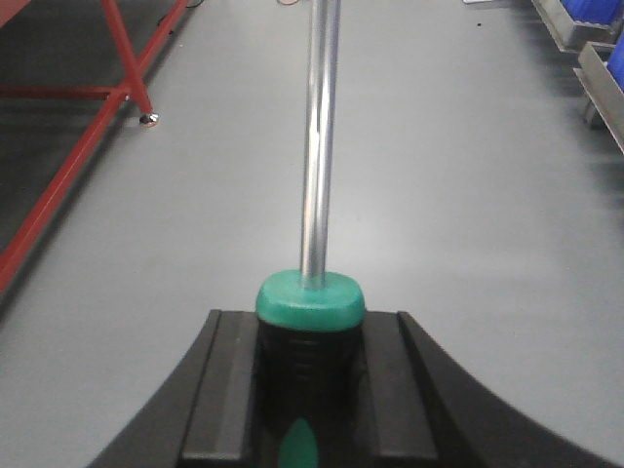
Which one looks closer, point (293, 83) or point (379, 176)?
point (379, 176)

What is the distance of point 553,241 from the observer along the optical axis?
1.523m

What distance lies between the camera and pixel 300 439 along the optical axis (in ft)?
0.344

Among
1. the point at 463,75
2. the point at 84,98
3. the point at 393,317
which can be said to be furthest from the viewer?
the point at 463,75

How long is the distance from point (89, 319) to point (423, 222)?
3.485 feet

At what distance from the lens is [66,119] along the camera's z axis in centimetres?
200.5

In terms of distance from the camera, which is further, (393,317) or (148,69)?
(148,69)

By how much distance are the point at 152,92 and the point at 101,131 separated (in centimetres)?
47.1

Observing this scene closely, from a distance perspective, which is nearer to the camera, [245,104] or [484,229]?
[484,229]

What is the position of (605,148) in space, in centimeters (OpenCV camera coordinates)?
(109.5, -25.3, 181.0)

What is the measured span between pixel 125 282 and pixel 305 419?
1.493 metres

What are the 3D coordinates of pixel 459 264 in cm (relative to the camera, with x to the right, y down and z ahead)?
(45.2, 14.5, 147.3)

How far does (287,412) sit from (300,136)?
1775 millimetres

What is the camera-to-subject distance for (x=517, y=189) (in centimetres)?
168.3

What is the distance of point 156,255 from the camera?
154.0cm

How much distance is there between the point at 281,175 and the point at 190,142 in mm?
422

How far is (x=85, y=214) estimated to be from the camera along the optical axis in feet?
5.501

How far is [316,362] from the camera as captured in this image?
102 mm

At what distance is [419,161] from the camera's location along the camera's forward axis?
5.917 ft

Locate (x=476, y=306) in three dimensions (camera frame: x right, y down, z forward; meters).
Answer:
(0.468, 0.254, 1.374)

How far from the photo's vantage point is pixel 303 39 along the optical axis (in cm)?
237.7

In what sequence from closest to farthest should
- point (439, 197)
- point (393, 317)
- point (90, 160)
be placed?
point (393, 317)
point (439, 197)
point (90, 160)

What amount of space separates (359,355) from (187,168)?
1.797m
